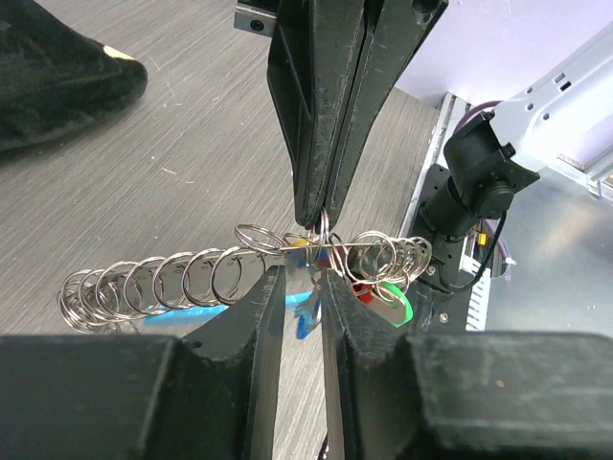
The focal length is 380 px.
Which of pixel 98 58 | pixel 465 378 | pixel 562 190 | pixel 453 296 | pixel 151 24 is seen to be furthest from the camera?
pixel 562 190

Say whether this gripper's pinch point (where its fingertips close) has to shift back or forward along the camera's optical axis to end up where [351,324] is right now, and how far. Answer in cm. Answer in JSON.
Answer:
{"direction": "back", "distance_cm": 6.2}

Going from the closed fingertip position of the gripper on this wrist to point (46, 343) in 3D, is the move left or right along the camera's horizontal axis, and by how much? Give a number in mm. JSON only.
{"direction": "left", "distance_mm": 22}

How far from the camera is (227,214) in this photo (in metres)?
0.41

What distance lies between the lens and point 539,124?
12.87 inches

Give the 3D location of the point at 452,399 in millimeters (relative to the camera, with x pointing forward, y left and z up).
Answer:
(33, -13, -15)

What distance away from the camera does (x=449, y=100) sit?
0.67 metres

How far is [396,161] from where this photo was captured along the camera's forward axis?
1.762ft

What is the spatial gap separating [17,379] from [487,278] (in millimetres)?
504

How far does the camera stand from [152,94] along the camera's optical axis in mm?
470

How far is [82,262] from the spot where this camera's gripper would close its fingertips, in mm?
276

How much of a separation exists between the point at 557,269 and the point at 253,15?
532 mm

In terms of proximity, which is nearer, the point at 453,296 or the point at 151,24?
the point at 453,296

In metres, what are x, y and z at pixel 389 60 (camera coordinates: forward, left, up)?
(0.120, -0.026, 0.055)

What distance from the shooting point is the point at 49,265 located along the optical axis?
0.33m

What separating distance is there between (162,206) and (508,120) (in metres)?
0.35

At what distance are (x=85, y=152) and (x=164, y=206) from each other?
0.344 ft

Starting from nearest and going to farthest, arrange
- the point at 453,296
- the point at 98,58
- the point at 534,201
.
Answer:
the point at 98,58 → the point at 453,296 → the point at 534,201

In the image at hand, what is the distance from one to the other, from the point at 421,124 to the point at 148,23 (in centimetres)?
44.1

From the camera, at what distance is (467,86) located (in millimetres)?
660

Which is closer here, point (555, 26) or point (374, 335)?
point (374, 335)

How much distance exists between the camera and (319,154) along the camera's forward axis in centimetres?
12.9

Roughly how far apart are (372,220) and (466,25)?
0.38 meters

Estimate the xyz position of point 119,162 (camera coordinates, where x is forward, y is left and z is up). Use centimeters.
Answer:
(40.3, 20.3, 7.5)

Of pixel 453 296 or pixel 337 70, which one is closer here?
pixel 337 70

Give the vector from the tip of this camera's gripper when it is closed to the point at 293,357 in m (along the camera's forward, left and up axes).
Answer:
(0.198, 0.010, -0.100)

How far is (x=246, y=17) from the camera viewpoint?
15.8cm
